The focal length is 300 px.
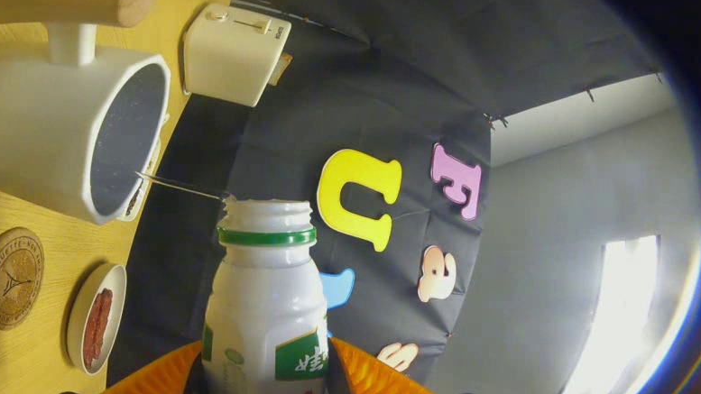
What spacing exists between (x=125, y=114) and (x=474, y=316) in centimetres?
261.1

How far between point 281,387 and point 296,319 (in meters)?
0.034

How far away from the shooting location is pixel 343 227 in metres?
0.994

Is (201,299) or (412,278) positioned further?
(412,278)

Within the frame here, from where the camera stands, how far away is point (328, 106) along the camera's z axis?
3.582ft

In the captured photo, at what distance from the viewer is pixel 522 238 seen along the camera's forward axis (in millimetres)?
2242

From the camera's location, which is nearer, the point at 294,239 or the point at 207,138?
the point at 294,239

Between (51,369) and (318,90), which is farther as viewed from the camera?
(318,90)

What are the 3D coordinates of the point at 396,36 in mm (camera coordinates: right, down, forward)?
(269, -851, 1182)

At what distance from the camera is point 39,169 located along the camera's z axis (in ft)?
0.180

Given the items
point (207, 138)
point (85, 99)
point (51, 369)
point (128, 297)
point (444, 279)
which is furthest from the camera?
point (444, 279)

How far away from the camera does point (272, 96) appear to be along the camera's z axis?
0.965 meters

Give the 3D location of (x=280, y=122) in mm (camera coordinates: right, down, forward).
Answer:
(-226, -296, 960)

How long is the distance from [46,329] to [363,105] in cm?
125.8

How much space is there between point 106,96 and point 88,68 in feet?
0.058

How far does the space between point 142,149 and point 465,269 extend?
1451 millimetres

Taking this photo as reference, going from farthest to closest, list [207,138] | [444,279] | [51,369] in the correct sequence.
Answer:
[444,279], [207,138], [51,369]

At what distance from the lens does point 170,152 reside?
73.6 centimetres

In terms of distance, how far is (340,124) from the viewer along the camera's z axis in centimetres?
110.1

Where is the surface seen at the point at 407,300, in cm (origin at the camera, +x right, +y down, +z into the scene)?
(24.3, 45.2, 108.9)

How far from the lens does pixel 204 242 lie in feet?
2.397

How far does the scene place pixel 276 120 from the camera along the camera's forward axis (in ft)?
3.129

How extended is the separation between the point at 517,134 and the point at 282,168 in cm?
224.4
